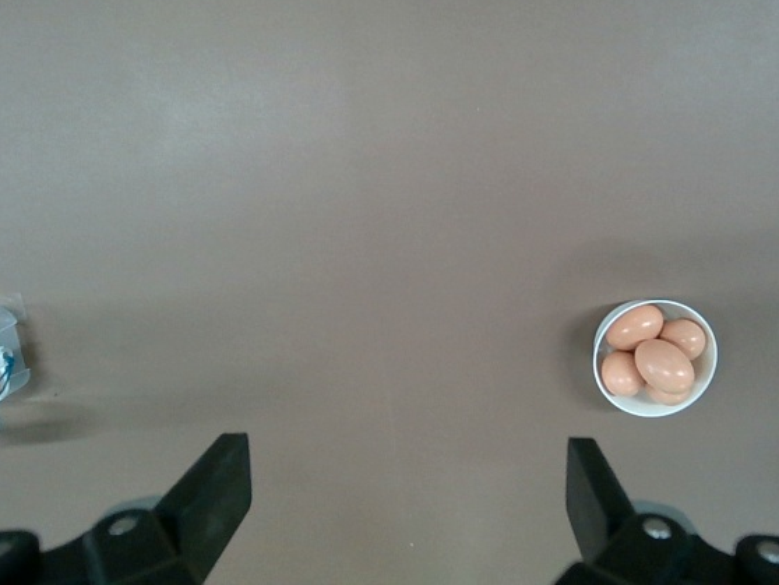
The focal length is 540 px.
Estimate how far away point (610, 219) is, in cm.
53.6
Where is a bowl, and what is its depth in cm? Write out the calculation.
Location: (638, 404)
Endpoints: (594, 358), (716, 358)
Span in pixels = 716 - 594 = 122 px
True span ~ 11.7 cm
Depth = focal length * true span / span in pixels = 540 * 11.7 / 122 = 51.8 cm
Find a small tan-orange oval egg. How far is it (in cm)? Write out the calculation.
Location: (638, 326)
Endpoints: (607, 341), (662, 314)
Span in pixels = sqrt((662 - 607)**2 + (341 - 314)**2) = 61 px
True span ~ 5.9 cm
Depth = focal length * true span / span in pixels = 540 * 5.9 / 61 = 52.2 cm
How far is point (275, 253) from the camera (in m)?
0.550
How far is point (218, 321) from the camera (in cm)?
56.6
